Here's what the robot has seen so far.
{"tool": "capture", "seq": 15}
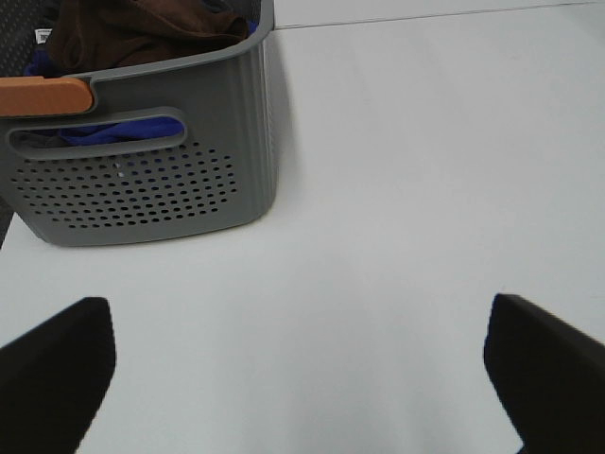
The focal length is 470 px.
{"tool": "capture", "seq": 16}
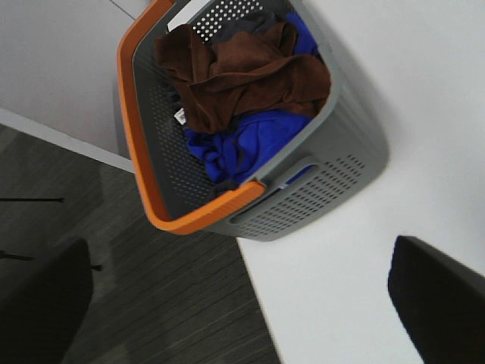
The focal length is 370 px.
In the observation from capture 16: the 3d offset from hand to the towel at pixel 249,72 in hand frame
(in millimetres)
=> right: 17 mm, up: 12 mm and forward: 404 mm
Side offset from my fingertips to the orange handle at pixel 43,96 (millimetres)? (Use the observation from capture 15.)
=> left: 159 mm
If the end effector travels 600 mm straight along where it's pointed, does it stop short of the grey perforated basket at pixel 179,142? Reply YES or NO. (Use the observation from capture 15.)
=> NO
